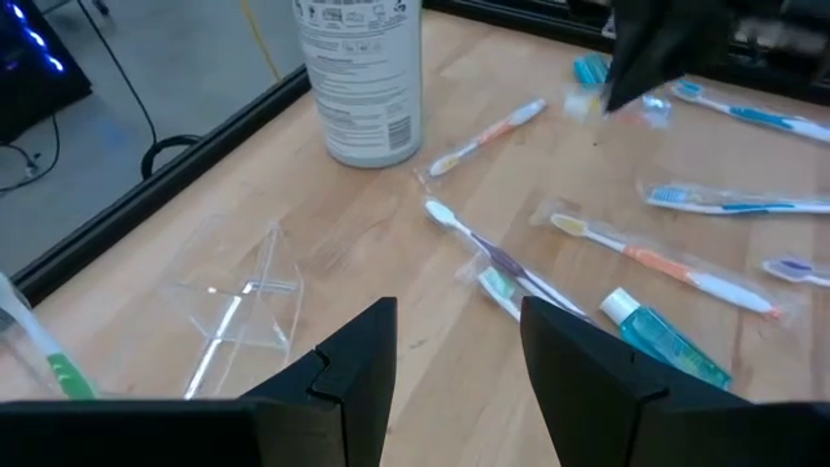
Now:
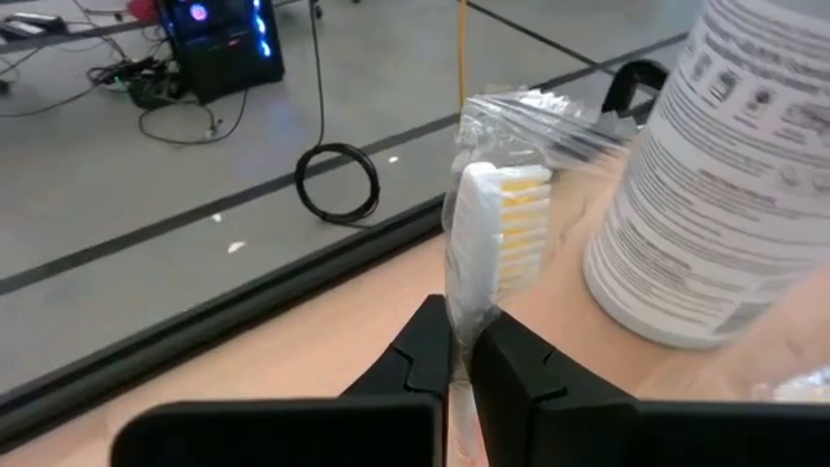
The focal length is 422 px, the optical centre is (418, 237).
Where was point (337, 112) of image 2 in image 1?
[166, 108]
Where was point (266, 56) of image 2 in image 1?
[60, 71]
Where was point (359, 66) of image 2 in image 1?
[171, 55]
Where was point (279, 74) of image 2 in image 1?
[85, 88]
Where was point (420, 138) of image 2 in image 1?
hidden
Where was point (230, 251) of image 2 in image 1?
hidden
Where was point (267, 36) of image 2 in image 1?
[52, 49]
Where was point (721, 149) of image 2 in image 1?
[316, 41]
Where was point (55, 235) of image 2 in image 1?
out of view
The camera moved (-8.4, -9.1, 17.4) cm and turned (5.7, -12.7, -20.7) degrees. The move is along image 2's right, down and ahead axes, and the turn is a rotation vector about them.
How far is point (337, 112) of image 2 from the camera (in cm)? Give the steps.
Match in image 1: (166, 108)
Lens distortion: small
Without the rotation = (166, 108) rotated by (-5.7, 12.7, 20.7) degrees = (329, 105)
Shift in x = 329 - 337 = -8 px, too small to triangulate
Estimated depth ≈ 203.8 cm
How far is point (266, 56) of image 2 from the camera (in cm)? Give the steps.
Match in image 1: (60, 71)
Lens distortion: small
Without the rotation = (60, 71) rotated by (-5.7, 12.7, 20.7) degrees = (264, 53)
Shift in y = 53 - 56 = -3 px, too small to triangulate
Estimated depth ≈ 213.5 cm
